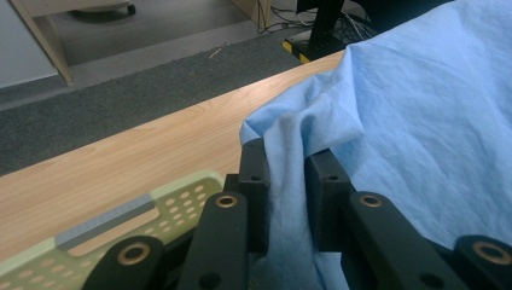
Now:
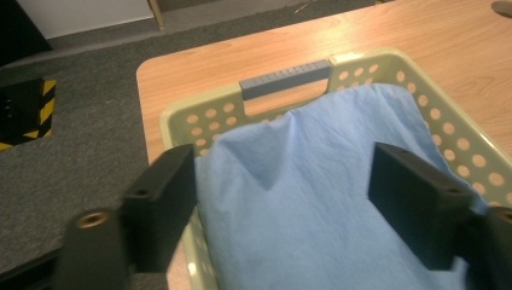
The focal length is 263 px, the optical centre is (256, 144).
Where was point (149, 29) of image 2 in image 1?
[54, 86]
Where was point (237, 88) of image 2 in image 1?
[51, 246]
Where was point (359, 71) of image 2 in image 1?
[185, 195]
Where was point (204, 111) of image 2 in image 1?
[17, 275]
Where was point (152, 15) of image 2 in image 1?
[56, 72]
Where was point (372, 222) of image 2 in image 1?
out of view
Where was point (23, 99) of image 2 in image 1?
out of view
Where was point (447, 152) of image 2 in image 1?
hidden
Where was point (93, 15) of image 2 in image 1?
out of view
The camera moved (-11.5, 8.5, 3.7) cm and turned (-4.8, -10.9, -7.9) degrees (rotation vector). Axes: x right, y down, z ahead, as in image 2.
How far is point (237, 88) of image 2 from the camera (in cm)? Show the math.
In image 1: (51, 246)
Lens distortion: small
With the camera's turn undone = (51, 246) rotated by (4.8, 10.9, 7.9) degrees = (117, 190)
Shift in x = 117 - 237 = -120 px
Pixels from centre = 117 - 256 = -139 px
Depth = (focal length * move right - pixels from centre * move ahead) / shift = (263 * (-11.5) - (-139) * 3.7) / (-120) = (-3024.5 - (-514.3)) / (-120) = -2510.2 / (-120) = 20.9 cm
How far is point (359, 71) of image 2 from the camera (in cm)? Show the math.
In image 1: (185, 195)
Lens distortion: small
With the camera's turn undone = (185, 195) rotated by (4.8, 10.9, 7.9) degrees = (233, 165)
Shift in x = 233 - 359 = -126 px
Pixels from centre = 233 - 256 = -23 px
Depth = (focal length * move right - pixels from centre * move ahead) / shift = (263 * (-11.5) - (-23) * 3.7) / (-126) = (-3024.5 - (-85.1)) / (-126) = -2939.4 / (-126) = 23.3 cm
